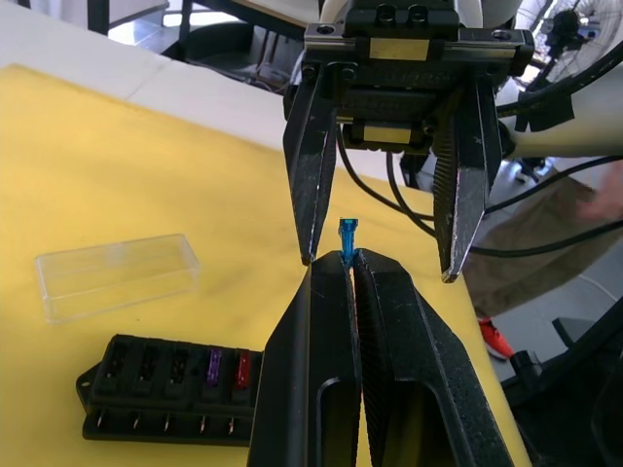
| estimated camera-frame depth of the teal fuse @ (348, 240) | 10.9 cm |
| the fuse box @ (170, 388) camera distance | 19.1 cm |
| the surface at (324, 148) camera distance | 12.4 cm |
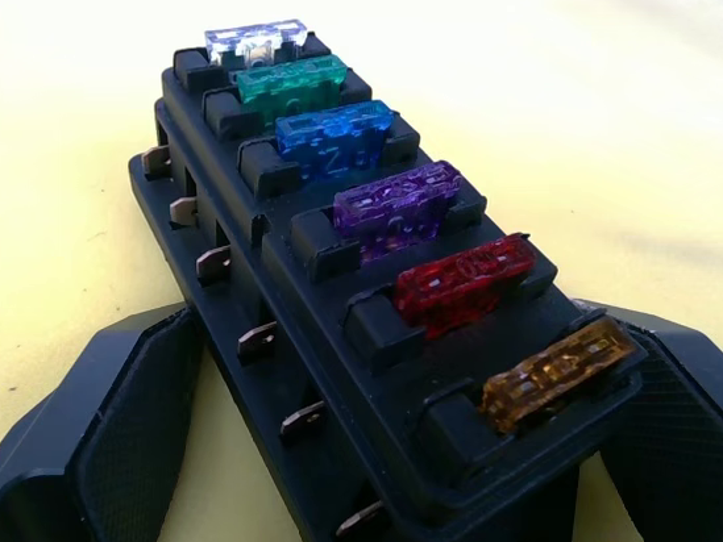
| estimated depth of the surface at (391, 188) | 8.3 cm |
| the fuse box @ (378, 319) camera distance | 7.0 cm |
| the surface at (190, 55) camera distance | 10.7 cm |
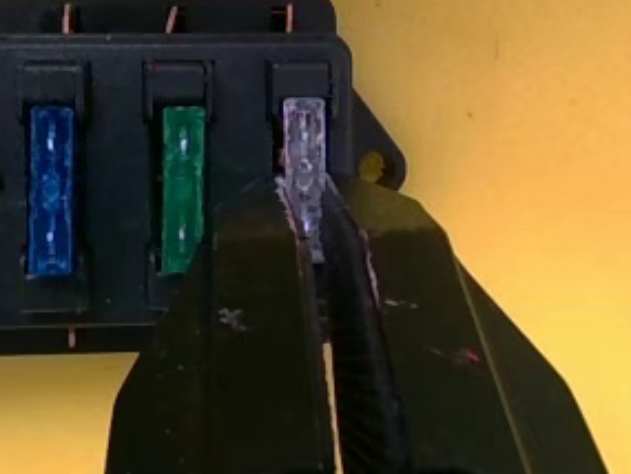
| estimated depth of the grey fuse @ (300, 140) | 10.9 cm |
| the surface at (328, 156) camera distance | 11.3 cm |
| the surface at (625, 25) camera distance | 14.1 cm |
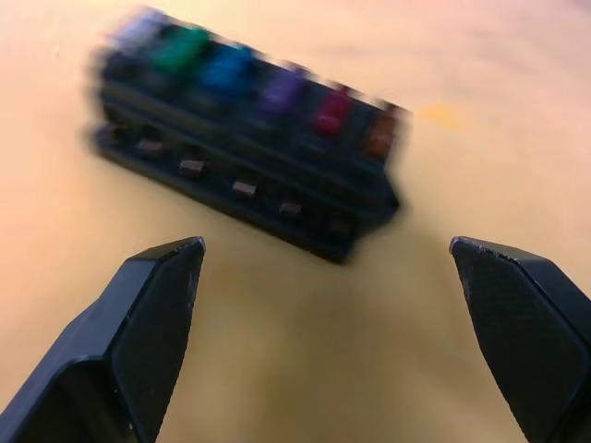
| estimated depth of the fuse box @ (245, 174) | 12.3 cm |
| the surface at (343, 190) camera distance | 11.1 cm |
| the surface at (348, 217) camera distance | 11.8 cm |
